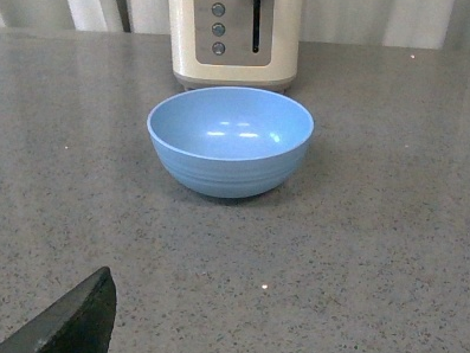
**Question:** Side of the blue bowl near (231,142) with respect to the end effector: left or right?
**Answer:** left

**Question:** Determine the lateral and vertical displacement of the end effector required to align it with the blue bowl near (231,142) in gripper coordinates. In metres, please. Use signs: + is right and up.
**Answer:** [-0.038, -0.115]

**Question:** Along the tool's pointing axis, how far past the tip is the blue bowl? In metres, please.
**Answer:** 0.321

